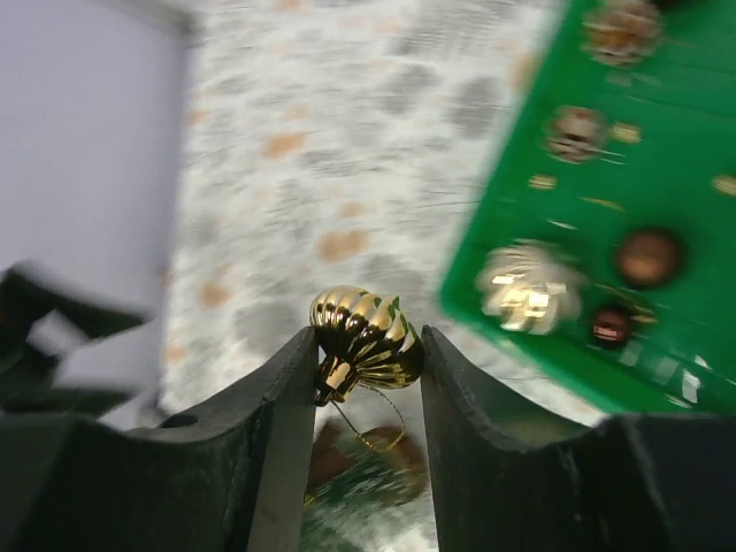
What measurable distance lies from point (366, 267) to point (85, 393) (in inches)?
11.64

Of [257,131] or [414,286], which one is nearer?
[414,286]

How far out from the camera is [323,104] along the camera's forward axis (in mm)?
568

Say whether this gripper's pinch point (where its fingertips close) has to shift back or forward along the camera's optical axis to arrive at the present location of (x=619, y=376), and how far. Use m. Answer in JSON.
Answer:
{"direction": "forward", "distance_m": 0.189}

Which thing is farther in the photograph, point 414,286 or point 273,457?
point 414,286

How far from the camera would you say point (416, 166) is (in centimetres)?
47.8

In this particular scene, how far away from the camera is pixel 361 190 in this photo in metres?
0.53

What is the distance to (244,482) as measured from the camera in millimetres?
63

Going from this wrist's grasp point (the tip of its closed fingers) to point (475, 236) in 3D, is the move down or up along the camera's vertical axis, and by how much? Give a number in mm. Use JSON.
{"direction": "up", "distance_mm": 57}

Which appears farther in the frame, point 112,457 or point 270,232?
point 270,232

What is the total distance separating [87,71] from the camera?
0.71 m

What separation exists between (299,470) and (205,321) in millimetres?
678

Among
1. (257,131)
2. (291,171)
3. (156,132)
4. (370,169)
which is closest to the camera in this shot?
(370,169)

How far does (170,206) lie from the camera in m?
0.86

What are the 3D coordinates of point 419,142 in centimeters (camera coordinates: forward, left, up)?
(47.6, -4.9, 14.7)

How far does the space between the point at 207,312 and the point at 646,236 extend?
625mm

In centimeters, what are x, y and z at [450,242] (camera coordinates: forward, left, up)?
(45.1, -7.8, 3.9)

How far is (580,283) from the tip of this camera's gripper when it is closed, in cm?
24.7

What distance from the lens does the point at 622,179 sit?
13.83 inches

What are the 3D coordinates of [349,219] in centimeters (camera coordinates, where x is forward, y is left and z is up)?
(53.7, 2.8, 7.4)

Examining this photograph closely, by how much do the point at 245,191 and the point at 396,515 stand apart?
47.9cm

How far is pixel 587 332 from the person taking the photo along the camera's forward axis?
0.35 meters

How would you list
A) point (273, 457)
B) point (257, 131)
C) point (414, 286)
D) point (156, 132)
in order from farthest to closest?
point (156, 132), point (257, 131), point (414, 286), point (273, 457)

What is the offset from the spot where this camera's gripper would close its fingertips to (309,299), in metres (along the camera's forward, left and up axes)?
(0.428, 0.078, -0.005)

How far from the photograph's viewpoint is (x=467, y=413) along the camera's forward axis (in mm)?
78

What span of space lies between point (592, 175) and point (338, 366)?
1.044 feet

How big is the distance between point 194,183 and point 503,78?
544 mm
